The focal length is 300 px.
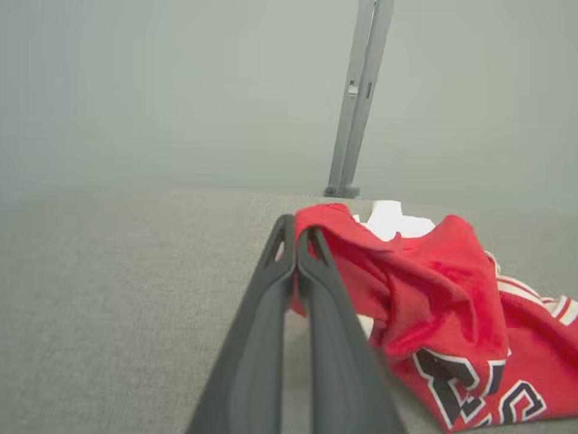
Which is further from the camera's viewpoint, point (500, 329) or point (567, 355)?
point (567, 355)

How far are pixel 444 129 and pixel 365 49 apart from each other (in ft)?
0.940

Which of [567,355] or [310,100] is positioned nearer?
[567,355]

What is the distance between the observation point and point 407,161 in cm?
76.5

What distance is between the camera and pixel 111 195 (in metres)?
0.395

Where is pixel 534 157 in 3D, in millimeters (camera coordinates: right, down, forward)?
(663, -162, 778)

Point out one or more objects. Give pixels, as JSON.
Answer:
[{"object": "red fabric", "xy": [444, 290]}]

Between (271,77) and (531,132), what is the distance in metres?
0.678

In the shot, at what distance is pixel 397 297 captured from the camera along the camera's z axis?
0.152 metres

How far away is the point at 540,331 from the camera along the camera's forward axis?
0.233 metres

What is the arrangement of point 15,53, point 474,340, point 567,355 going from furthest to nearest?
point 15,53 → point 567,355 → point 474,340

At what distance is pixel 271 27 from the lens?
57.0 cm

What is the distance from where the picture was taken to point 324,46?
596 mm

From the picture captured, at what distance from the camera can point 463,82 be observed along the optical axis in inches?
25.85

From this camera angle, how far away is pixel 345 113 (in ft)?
2.228

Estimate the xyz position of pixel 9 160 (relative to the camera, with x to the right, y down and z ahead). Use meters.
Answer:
(-0.676, -0.138, 0.678)

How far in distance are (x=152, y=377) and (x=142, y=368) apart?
1.1 centimetres

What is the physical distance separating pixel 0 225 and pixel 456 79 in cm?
84.9
